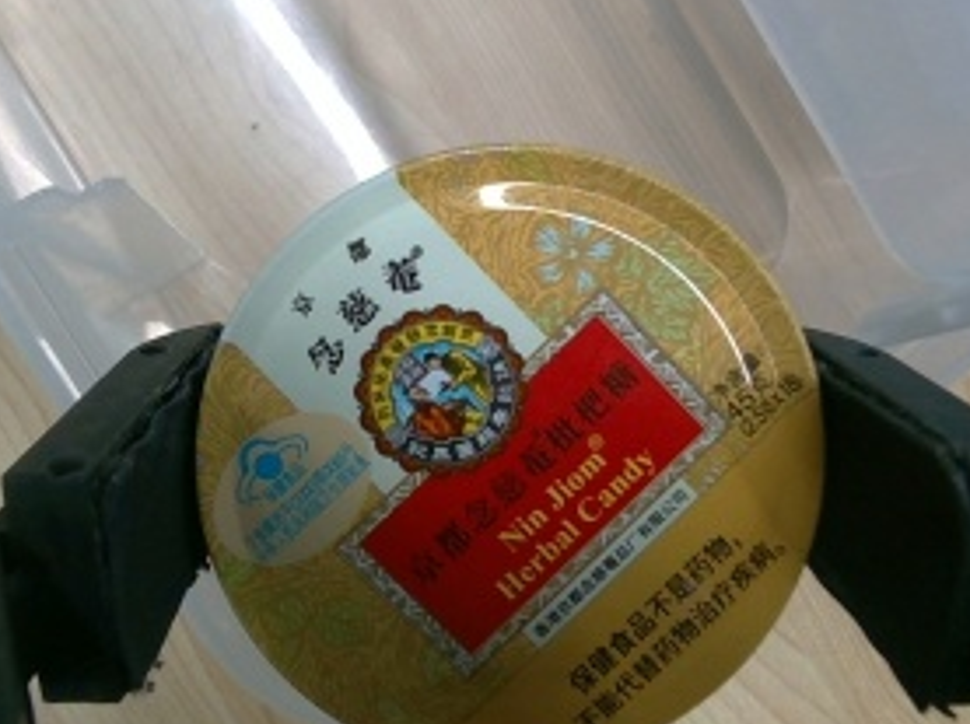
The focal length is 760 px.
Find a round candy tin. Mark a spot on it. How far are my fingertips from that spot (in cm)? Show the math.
Where the fingertips would meet: pixel (492, 365), depth ≈ 11.2 cm
Round candy tin: pixel (509, 435), depth ≈ 7.6 cm
Ahead = object depth - fingertip depth = 7.6 - 11.2 = -3.6 cm
Right of the fingertips ≈ -0.1 cm
Down from the fingertips ≈ 0.5 cm
Straight-line distance = √(ahead² + right² + down²) = √((-3.6)² + (-0.1)² + 0.5²) = 3.6 cm
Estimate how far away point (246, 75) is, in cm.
21.1
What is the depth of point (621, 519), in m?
0.077
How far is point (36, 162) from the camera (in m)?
0.203
